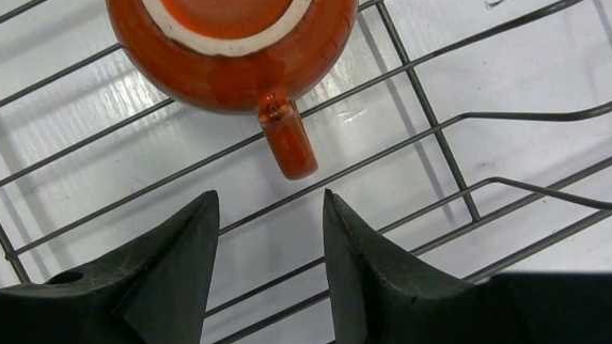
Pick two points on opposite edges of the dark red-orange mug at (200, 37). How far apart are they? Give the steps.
True span ≈ 6.9 cm
Edges: (118, 37), (347, 37)
Span in pixels = 347 − 118 = 229 px
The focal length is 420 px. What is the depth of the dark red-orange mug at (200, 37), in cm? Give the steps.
Distance = focal length × true span ÷ span in pixels = 420 × 6.9 ÷ 229 = 12.7 cm
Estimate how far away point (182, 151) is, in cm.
20.0
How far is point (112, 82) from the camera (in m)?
0.198
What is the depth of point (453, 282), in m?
0.073
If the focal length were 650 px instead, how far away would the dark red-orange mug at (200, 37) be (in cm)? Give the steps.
Distance = focal length × true span ÷ span in pixels = 650 × 6.9 ÷ 229 = 19.6 cm
